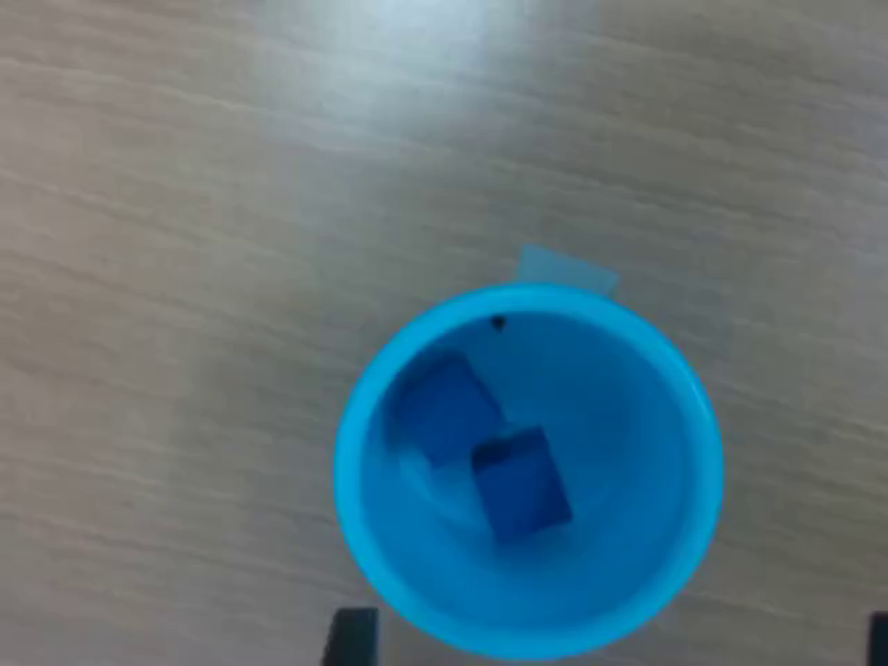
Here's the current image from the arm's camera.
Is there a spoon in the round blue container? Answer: No, there is no spoon in it.
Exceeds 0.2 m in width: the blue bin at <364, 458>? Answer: No
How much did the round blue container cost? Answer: Can't tell from the photo.
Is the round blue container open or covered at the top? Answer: Open at the top.
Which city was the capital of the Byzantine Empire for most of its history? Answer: Constantinople was its capital for most of its history.
